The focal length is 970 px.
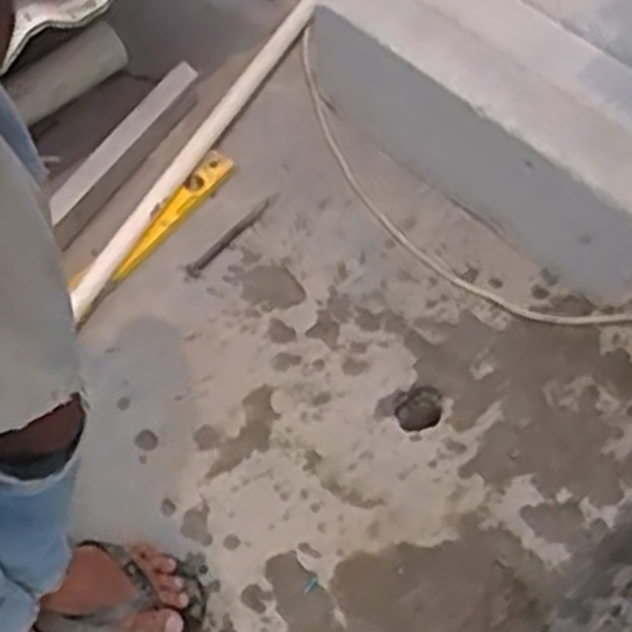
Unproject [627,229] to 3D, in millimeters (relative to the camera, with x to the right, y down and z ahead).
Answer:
(382, -103, 1226)

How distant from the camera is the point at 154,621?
106.5 cm

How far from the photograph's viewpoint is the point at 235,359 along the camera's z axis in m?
1.292

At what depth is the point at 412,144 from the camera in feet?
4.729

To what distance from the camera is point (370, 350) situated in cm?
132.9

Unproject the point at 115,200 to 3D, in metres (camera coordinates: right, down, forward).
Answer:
(-0.299, -0.169, 1.446)

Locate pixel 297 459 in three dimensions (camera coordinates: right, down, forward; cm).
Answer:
(-2.4, 18.5, 122.5)

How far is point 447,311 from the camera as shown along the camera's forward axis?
136.2cm

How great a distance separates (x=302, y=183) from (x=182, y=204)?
19.1cm

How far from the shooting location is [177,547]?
3.766ft

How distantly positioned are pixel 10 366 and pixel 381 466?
0.678 metres

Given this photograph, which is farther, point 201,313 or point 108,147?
point 108,147

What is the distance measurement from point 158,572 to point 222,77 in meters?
0.831

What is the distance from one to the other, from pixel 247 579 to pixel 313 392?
275mm

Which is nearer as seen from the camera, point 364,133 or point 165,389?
point 165,389

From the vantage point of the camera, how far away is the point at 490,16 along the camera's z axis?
140.2 centimetres

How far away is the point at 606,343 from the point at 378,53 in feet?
1.670

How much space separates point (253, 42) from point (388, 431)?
2.427 ft

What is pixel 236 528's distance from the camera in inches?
45.75

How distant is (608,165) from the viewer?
124.3 centimetres
